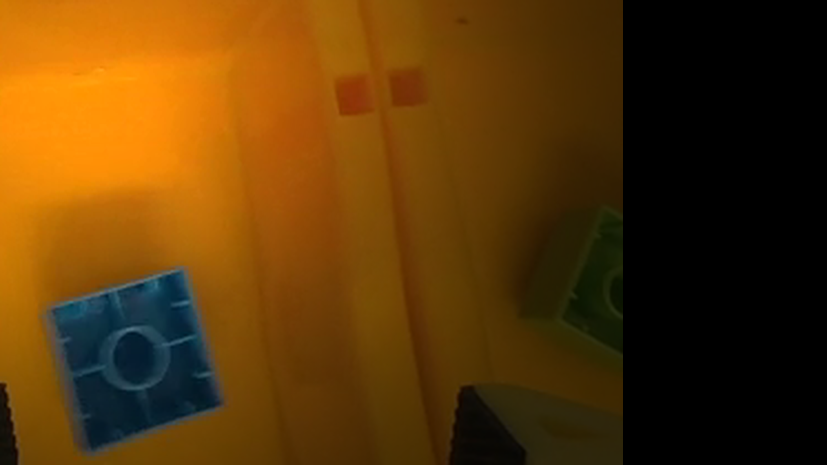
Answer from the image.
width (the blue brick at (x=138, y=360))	0.030 m
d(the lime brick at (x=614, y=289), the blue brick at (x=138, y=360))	0.117 m
